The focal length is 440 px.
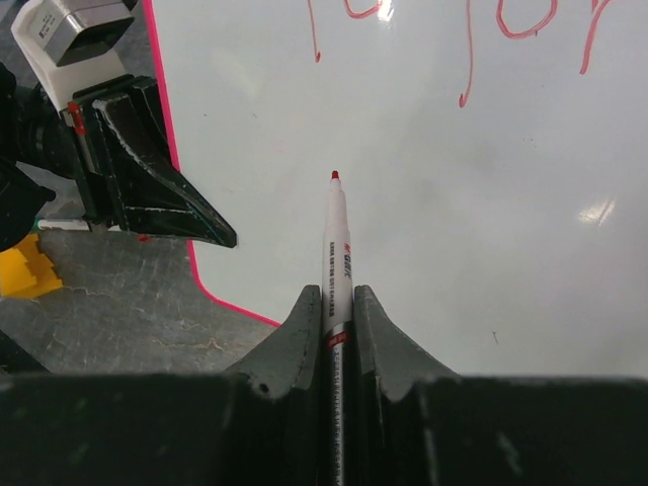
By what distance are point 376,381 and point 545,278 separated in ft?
0.636

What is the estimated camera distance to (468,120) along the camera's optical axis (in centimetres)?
20.4

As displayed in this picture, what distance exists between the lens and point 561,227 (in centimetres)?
21.2

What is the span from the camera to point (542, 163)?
200 mm

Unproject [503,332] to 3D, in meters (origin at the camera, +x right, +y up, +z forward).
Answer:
(0.111, -0.055, 0.263)

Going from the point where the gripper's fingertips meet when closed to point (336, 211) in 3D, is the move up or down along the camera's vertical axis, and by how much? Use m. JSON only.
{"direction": "up", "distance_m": 0.030}

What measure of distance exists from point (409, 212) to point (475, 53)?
8.9 cm

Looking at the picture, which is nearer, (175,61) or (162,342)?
(175,61)

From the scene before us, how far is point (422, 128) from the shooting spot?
21.6 cm

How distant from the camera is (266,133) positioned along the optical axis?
10.17 inches

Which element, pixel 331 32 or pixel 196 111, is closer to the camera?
pixel 331 32

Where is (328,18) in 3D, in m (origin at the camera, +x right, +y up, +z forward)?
(0.002, 0.107, 0.207)

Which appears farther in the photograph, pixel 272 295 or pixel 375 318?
pixel 272 295

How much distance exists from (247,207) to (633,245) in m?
0.223

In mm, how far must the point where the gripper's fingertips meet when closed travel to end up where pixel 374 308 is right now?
31

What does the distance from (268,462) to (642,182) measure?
0.204 metres

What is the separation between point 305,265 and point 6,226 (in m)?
0.231

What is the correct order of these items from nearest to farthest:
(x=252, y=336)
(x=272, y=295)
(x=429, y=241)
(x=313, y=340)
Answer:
1. (x=313, y=340)
2. (x=429, y=241)
3. (x=272, y=295)
4. (x=252, y=336)

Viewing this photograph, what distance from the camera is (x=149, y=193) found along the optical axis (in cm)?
31.8

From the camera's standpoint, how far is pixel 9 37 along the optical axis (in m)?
0.515

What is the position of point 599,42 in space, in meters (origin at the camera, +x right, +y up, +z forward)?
(0.109, 0.079, 0.166)

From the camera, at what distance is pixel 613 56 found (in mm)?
166

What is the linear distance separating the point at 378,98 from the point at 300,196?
83 millimetres

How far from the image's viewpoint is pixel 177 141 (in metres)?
0.292

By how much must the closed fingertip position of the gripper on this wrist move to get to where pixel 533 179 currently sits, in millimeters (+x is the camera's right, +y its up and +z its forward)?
(95, 48, 56)

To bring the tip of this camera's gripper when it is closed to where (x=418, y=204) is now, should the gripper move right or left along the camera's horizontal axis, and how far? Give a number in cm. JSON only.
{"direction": "right", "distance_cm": 4.6}

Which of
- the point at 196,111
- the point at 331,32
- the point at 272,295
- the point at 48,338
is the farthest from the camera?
the point at 48,338
